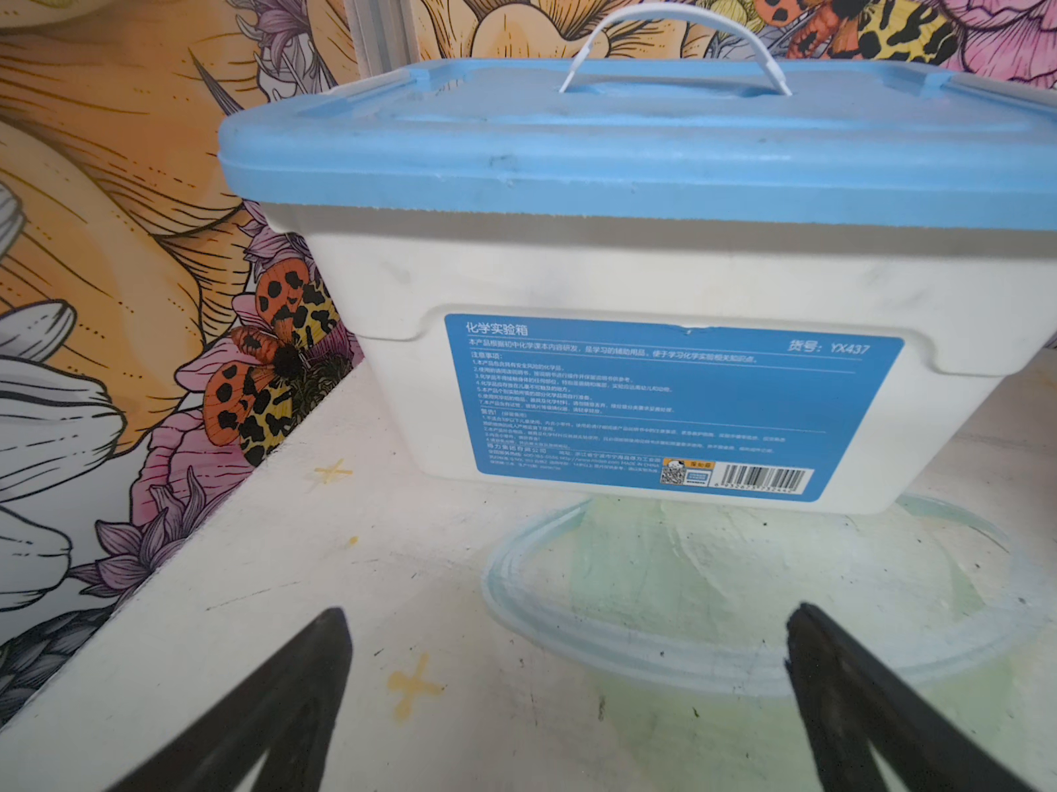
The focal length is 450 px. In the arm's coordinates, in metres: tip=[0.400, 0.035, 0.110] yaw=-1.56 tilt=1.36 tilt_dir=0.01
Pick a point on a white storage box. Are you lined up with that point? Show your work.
White storage box: at (674, 282)
Where the gripper would land, going straight down: (576, 774)
Error right in the picture ≈ 0.035 m
Error up in the picture ≈ 0.098 m
Picture right, in the arm's axes = (cos(yaw), sin(yaw)) = (cos(-1.56), sin(-1.56)) = (0.011, -1.000)
Picture up, in the arm's axes = (-sin(yaw), cos(yaw)) = (1.000, 0.011)
Move = error right · picture right + error up · picture up = 0.035 · (0.011, -1.000) + 0.098 · (1.000, 0.011) = (0.098, -0.034) m
New position = tip + move = (0.400, 0.035) + (0.098, -0.034) = (0.498, 0.001) m
Distance to move = √(0.098² + (-0.034)²) = 0.104 m
Lined up (within 0.02 m)? 0.104 ≥ 0.02, so no
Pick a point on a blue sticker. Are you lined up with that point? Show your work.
Blue sticker: at (727, 410)
Where the gripper would land, going straight down: (576, 774)
Error right in the picture ≈ 0.066 m
Error up in the picture ≈ 0.100 m
Picture right, in the arm's axes = (cos(yaw), sin(yaw)) = (cos(-1.56), sin(-1.56)) = (0.011, -1.000)
Picture up, in the arm's axes = (-sin(yaw), cos(yaw)) = (1.000, 0.011)
Move = error right · picture right + error up · picture up = 0.066 · (0.011, -1.000) + 0.100 · (1.000, 0.011) = (0.101, -0.065) m
New position = tip + move = (0.400, 0.035) + (0.101, -0.065) = (0.501, -0.030) m
Distance to move = √(0.101² + (-0.065)²) = 0.120 m
Lined up (within 0.02 m)? 0.120 ≥ 0.02, so no
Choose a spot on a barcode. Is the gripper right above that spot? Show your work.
Barcode: at (736, 476)
Where the gripper would land, going straight down: (576, 774)
Error right in the picture ≈ 0.080 m
Error up in the picture ≈ 0.102 m
Picture right, in the arm's axes = (cos(yaw), sin(yaw)) = (cos(-1.56), sin(-1.56)) = (0.011, -1.000)
Picture up, in the arm's axes = (-sin(yaw), cos(yaw)) = (1.000, 0.011)
Move = error right · picture right + error up · picture up = 0.080 · (0.011, -1.000) + 0.102 · (1.000, 0.011) = (0.103, -0.079) m
New position = tip + move = (0.400, 0.035) + (0.103, -0.079) = (0.503, -0.044) m
Distance to move = √(0.103² + (-0.079)²) = 0.130 m
Lined up (within 0.02 m)? 0.130 ≥ 0.02, so no
